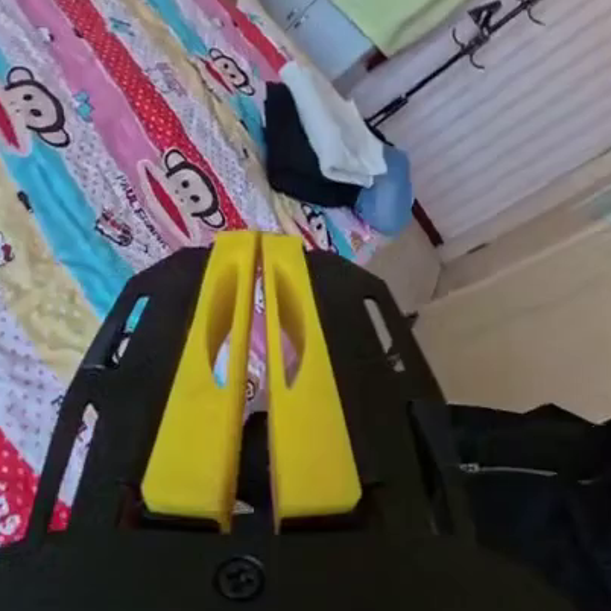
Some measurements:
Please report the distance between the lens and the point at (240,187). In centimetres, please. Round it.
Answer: I'd estimate 99 cm.
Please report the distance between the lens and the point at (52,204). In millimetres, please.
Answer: That's 601 mm.
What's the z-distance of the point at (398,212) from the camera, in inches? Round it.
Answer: Around 52 in.
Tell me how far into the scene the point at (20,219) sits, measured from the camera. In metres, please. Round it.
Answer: 0.55 m from the camera.
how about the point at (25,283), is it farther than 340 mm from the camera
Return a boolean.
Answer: True
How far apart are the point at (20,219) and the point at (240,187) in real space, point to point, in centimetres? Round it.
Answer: approx 54 cm
